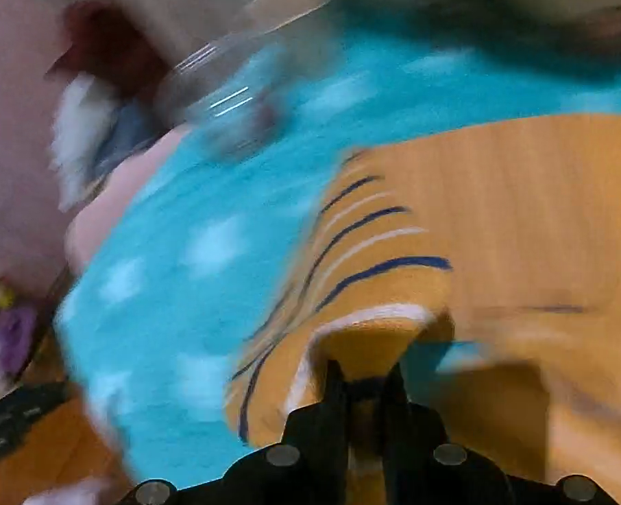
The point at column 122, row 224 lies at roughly 40.3 centimetres from the camera.
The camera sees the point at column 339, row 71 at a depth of 35.4 centimetres.
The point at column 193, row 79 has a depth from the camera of 33.3 centimetres.
